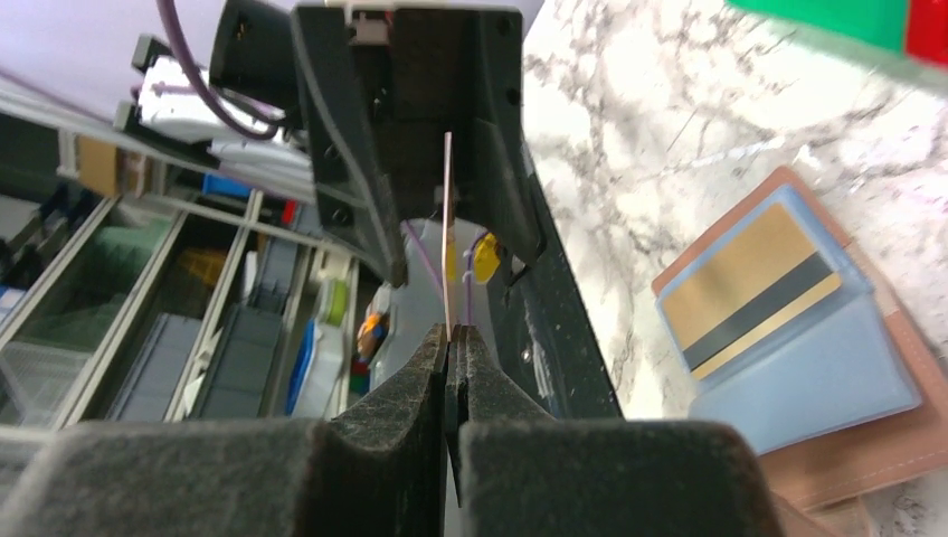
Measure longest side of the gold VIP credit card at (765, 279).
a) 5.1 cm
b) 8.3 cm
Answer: b) 8.3 cm
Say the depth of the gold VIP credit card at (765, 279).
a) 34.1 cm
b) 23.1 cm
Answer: b) 23.1 cm
